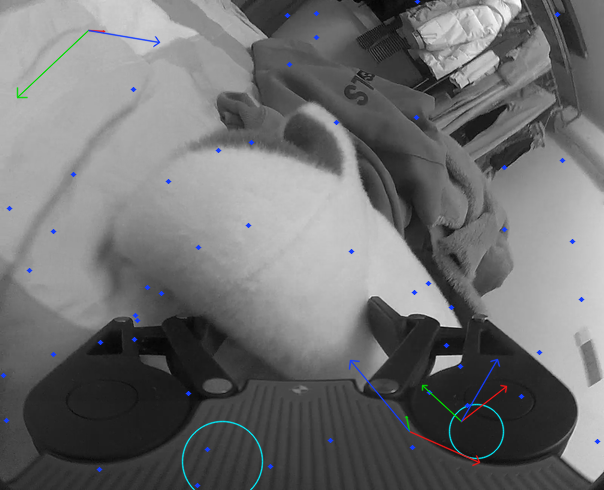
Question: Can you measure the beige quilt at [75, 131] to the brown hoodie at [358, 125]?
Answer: About 33.1 cm.

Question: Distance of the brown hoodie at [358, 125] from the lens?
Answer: Looks like 35.5 cm.

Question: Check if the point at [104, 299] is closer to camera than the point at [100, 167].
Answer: Yes.

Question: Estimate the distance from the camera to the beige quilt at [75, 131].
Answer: I'd estimate 11.4 cm.

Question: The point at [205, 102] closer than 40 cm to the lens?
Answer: Yes.

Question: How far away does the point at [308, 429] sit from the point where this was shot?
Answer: About 4.6 cm.

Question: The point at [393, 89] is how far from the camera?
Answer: Looks like 48.0 cm.

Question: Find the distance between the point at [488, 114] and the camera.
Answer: It's about 137.0 cm away.

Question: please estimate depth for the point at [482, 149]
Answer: The point at [482, 149] sits about 131.8 cm away.

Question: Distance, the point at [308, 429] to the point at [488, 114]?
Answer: About 194.8 cm.

